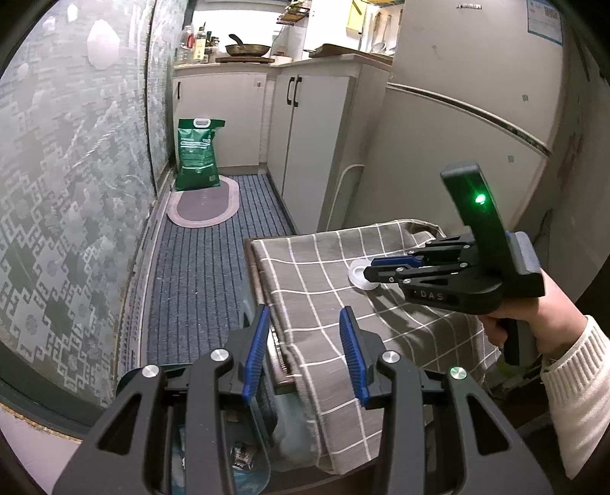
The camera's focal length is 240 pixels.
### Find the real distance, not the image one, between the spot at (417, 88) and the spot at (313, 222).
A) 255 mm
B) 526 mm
B

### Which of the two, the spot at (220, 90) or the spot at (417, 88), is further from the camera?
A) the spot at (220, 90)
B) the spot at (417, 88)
A

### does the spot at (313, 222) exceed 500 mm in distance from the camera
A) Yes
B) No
A

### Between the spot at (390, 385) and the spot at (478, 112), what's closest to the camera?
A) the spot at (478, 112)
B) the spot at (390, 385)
B

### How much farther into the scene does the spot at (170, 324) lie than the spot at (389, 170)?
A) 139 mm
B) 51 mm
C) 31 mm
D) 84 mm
A

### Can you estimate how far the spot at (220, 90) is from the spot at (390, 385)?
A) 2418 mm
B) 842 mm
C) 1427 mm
C

